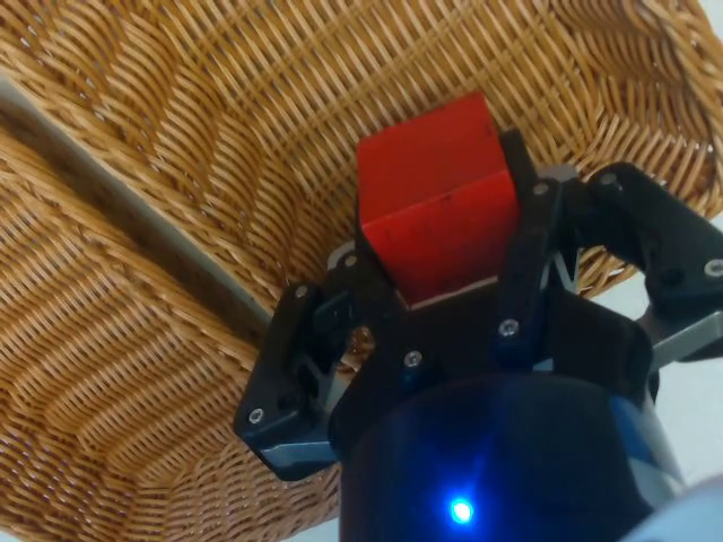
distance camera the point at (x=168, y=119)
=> approx. 27.0 centimeters
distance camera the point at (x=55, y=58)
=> approx. 24.7 centimeters
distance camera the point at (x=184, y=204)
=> approx. 26.1 centimeters
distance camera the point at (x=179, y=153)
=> approx. 26.8 centimeters
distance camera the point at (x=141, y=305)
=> approx. 35.9 centimeters
